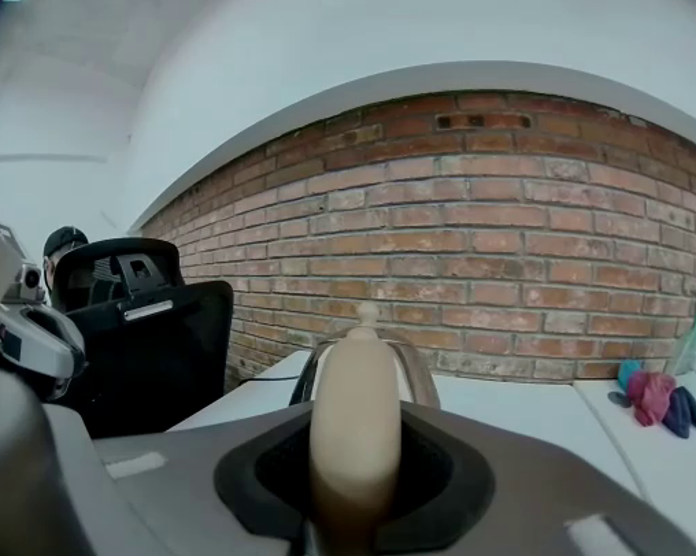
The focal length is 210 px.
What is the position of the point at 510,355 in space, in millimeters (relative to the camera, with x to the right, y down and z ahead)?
(384, 178, 387)

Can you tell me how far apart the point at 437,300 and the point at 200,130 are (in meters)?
1.021

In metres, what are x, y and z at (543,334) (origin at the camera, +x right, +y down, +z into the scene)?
(0.447, 0.122, 0.350)

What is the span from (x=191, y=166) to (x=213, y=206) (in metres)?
0.204

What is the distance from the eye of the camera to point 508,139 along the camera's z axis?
1.153 feet

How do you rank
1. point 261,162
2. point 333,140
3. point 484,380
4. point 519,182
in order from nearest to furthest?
1. point 519,182
2. point 484,380
3. point 333,140
4. point 261,162

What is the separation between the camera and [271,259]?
687mm

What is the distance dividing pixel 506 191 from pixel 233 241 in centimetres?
89.5

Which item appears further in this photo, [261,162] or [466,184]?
[261,162]

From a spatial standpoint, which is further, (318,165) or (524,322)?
(318,165)

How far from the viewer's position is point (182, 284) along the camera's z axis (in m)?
0.459

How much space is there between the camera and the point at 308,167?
0.589 m

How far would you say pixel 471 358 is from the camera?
1.411 feet

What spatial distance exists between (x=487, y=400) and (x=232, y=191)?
1.061m

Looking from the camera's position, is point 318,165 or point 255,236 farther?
point 255,236

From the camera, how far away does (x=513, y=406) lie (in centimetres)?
30.4

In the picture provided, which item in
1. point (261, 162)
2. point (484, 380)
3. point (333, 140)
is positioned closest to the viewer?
point (484, 380)

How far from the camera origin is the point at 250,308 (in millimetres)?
766

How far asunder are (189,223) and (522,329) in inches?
55.86

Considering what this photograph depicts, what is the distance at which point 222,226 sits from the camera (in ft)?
2.644

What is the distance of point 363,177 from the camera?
518 millimetres

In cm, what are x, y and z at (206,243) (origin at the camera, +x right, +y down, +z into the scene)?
(-66.3, -17.2, 88.0)

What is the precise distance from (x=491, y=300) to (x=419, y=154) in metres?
0.384
